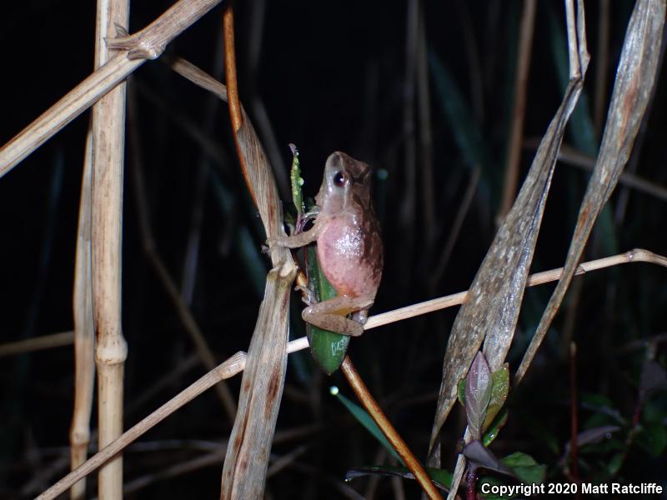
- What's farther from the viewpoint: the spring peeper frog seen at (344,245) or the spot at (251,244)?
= spot at (251,244)
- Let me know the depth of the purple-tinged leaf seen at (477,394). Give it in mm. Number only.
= 126
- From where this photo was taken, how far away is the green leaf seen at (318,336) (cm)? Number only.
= 13.1
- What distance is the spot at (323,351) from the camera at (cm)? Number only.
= 13.0
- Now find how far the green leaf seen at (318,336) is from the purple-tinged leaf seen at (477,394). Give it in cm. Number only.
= 2.4
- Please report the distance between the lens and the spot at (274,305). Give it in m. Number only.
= 0.130
